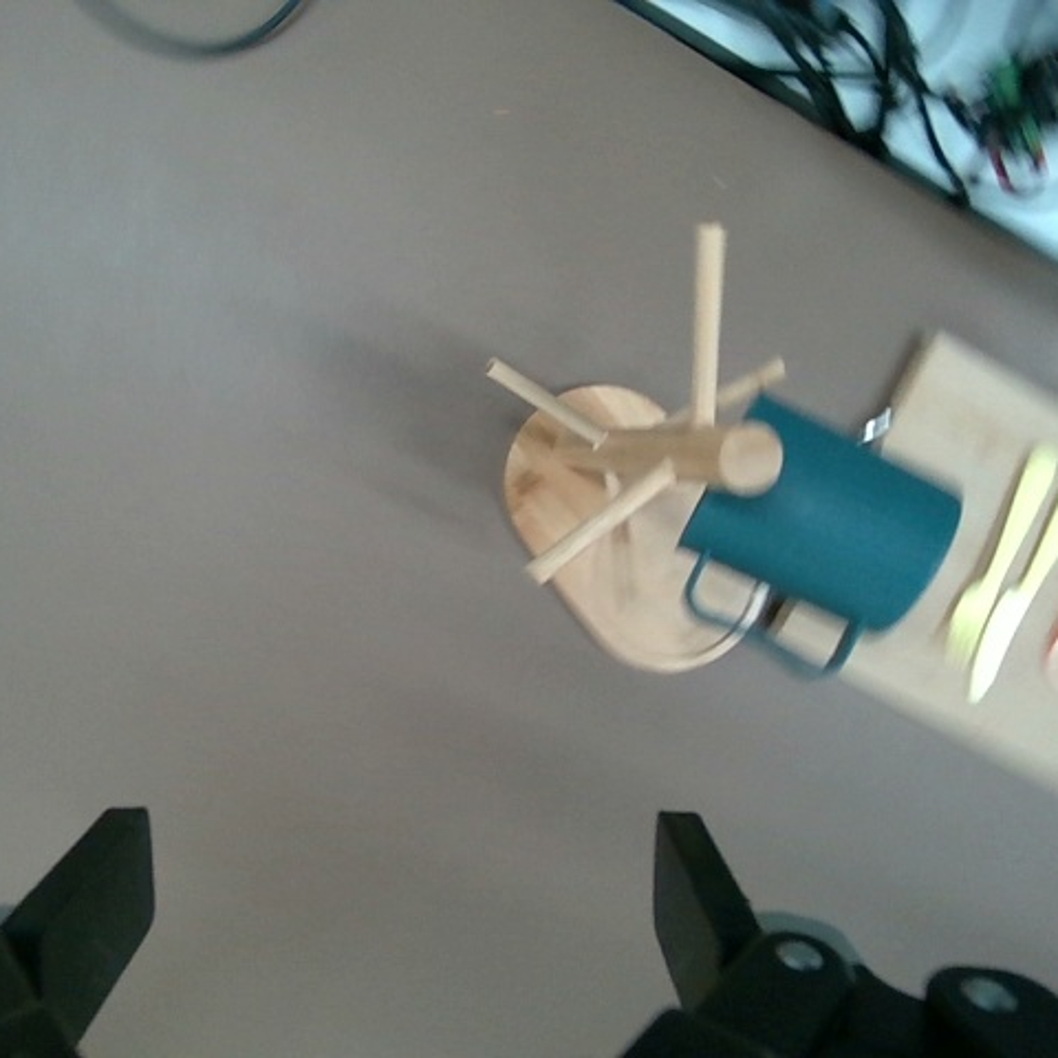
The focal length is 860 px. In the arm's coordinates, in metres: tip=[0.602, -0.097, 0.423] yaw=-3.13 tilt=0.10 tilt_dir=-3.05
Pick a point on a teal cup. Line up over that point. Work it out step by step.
Teal cup: at (849, 538)
Where the gripper would land: (378, 581)
Gap right in the picture ≈ 0.188 m
Gap up in the picture ≈ 0.044 m
Picture right, in the arm's axes = (cos(yaw), sin(yaw)) = (cos(-3.13), sin(-3.13)) = (-1.000, -0.012)
Picture up, in the arm's axes = (-sin(yaw), cos(yaw)) = (0.012, -1.000)
Move = gap right × picture right + gap up × picture up = 0.188 × (-1.000, -0.012) + 0.044 × (0.012, -1.000) = (-0.187, -0.046) m
Goal = tip + move = (0.602, -0.097) + (-0.187, -0.046) = (0.415, -0.143) m
Distance to move = √((-0.187)² + (-0.046)²) = 0.193 m
Lined up to begin with (within 0.02 m)? 0.193 ≥ 0.02, so no
